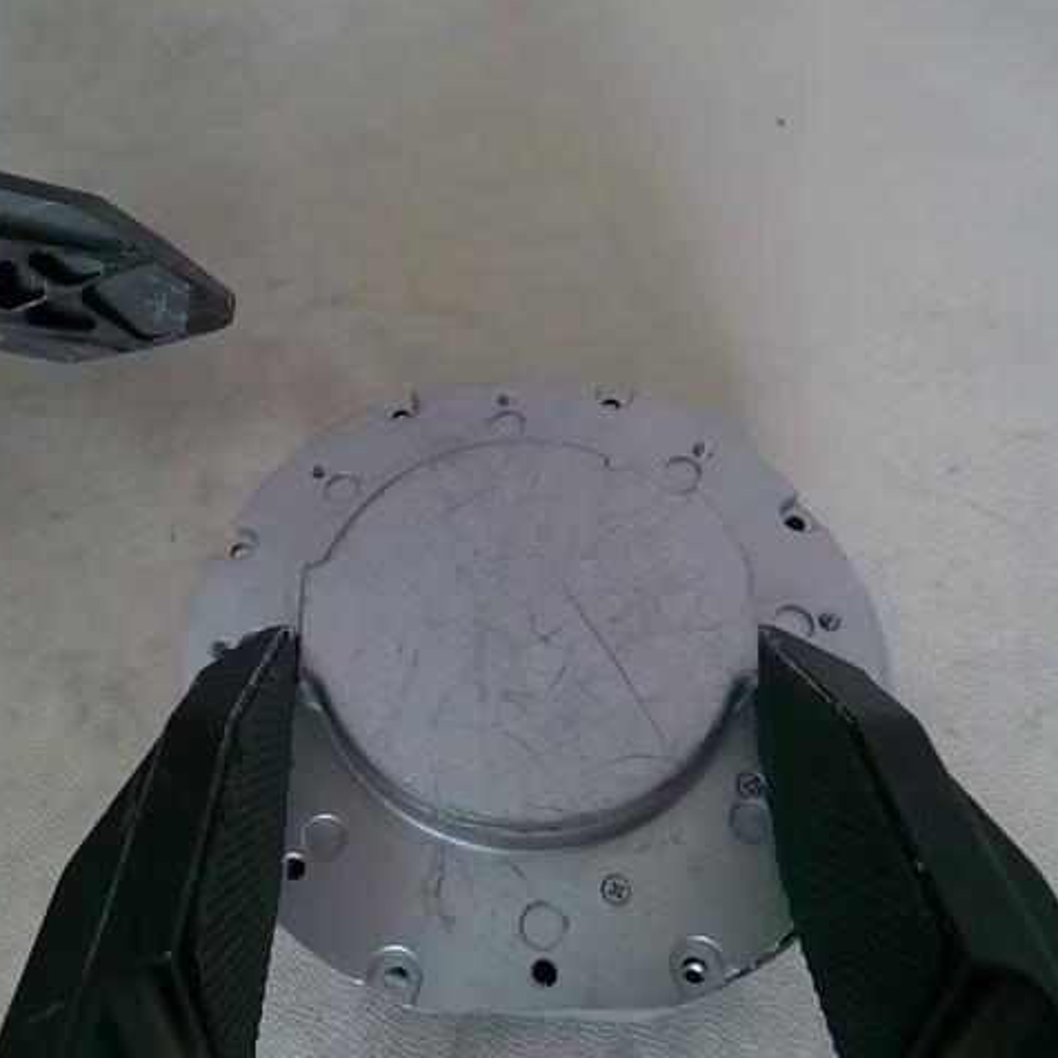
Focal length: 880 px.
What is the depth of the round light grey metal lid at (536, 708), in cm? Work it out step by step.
True span ≈ 8.1 cm
Opposite edges: (536, 385), (536, 1010)
Apparent span = 1010 - 385 = 625 px
Depth = focal length * true span / apparent span = 880 * 8.1 / 625 = 11.4 cm
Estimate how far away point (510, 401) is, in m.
0.129
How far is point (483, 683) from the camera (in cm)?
10.1
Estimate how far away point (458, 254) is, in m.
0.219
